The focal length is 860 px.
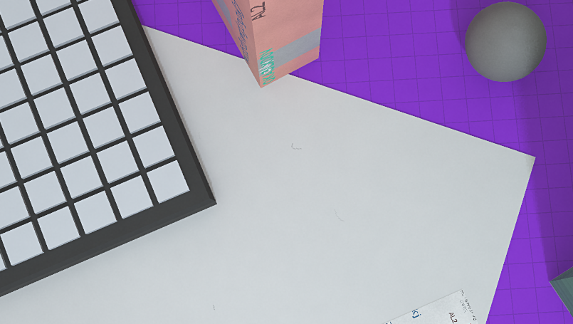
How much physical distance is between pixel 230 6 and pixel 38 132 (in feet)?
0.388

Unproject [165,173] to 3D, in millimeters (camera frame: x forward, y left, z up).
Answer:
(419, 59, -6)

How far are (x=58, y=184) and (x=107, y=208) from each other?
28mm

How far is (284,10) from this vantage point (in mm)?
357

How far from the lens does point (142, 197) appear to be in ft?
1.368

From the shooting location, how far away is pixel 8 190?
0.418 metres

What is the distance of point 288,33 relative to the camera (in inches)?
15.20

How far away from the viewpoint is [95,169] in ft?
1.378

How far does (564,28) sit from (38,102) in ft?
0.899

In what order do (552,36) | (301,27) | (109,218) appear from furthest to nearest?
(552,36), (109,218), (301,27)

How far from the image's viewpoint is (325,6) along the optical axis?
45.5cm

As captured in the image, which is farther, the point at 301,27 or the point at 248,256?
the point at 248,256

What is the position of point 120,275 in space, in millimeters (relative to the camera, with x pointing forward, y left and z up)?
(427, 82, -57)

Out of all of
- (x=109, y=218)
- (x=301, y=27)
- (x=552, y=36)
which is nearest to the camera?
(x=301, y=27)

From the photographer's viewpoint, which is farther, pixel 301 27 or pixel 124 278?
pixel 124 278

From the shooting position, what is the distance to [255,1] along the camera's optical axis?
0.332m

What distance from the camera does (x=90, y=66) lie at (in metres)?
0.430

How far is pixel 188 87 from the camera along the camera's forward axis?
446mm

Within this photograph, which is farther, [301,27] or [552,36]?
[552,36]

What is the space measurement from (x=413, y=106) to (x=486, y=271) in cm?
9.2

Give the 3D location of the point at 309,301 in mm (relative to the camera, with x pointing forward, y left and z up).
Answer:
(423, -11, -69)

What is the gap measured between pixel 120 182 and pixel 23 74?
0.074m

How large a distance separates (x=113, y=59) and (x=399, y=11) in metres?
0.151
